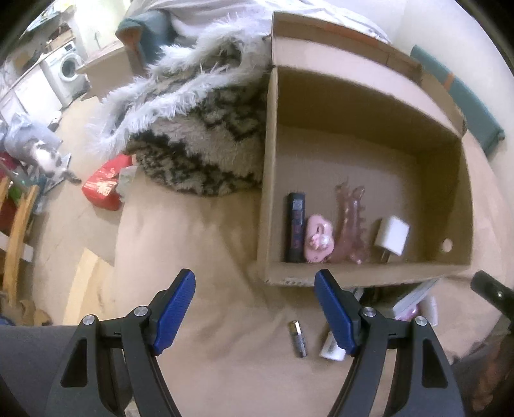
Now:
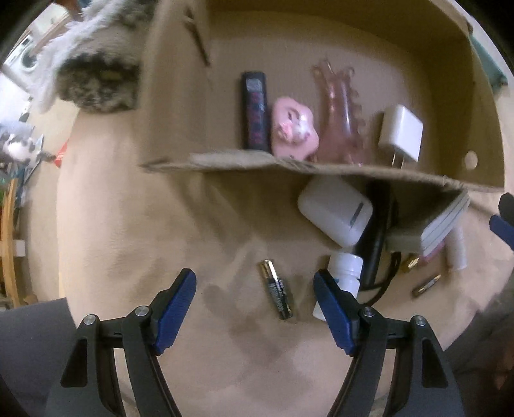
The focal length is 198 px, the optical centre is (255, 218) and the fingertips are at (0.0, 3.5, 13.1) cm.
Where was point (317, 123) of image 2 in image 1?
[334, 233]
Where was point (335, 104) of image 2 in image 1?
[347, 218]
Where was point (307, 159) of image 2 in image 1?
[325, 258]
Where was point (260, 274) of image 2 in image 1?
[289, 329]
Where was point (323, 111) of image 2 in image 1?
[339, 222]
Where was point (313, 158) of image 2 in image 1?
[328, 257]
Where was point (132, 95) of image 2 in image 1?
[202, 185]
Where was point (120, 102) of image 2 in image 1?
[191, 187]
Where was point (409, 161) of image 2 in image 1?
[394, 255]
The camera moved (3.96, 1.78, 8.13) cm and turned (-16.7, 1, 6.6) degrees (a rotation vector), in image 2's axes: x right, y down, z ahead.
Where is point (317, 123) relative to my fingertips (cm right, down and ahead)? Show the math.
In image 1: (334, 233)
Lens distortion: too large to triangulate
Estimated depth: about 13.9 cm
Right of the camera: about 5.0 cm
Down from the camera: about -7.5 cm
Offset = (right, down, depth) - fingertips = (5.0, -7.5, 13.9) - (0.0, 3.5, 13.1) = (5.0, -11.0, 0.8) cm
Would closing now pinch that exact spot? no
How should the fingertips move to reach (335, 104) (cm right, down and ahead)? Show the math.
In image 1: (347, 218)
Lens distortion: too large to triangulate
Estimated depth: about 13.7 cm
Right of the camera: about 6.7 cm
Down from the camera: about -9.5 cm
Offset = (right, down, depth) - fingertips = (6.7, -9.5, 13.7) - (0.0, 3.5, 13.1) = (6.7, -13.0, 0.6) cm
Would closing now pinch that exact spot? no
